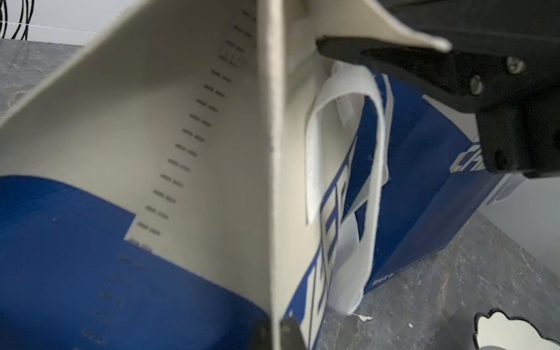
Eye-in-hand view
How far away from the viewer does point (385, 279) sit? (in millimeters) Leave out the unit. 434
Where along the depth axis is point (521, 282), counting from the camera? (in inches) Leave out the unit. 22.4
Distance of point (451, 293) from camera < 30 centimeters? No.
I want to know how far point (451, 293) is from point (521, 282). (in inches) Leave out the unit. 6.5
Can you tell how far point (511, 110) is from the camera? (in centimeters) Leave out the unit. 14.9
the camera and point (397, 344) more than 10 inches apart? Yes.
